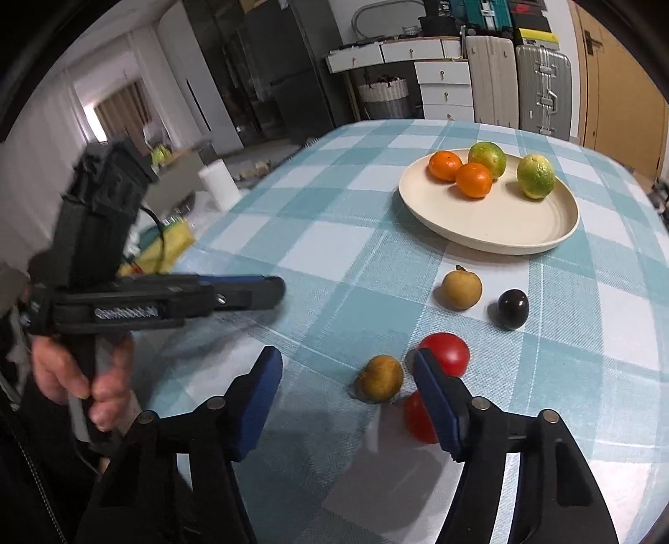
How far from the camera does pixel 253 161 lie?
2.137 m

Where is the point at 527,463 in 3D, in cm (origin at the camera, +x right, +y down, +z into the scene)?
(5.7, 5.5, 5.2)

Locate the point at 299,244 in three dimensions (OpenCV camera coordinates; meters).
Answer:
(-0.052, -0.049, 0.276)

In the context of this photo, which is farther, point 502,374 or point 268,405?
point 502,374

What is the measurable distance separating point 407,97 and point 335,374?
194.3 centimetres

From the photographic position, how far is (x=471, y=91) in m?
1.112

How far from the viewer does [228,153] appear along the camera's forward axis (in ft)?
8.875

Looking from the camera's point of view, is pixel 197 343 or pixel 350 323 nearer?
pixel 350 323

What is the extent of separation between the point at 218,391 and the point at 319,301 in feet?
0.387

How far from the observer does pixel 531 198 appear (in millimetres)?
229

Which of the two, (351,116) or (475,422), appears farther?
(351,116)

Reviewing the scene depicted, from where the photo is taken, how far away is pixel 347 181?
34.7 centimetres

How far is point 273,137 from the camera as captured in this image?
7.628 ft

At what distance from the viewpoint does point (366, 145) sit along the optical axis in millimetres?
432

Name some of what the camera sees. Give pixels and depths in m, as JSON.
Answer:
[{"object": "cream plate", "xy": [502, 234], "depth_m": 0.208}]

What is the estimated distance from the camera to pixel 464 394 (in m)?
0.080

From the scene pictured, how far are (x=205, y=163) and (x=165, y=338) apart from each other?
1.590 meters

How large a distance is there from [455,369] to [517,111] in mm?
1766
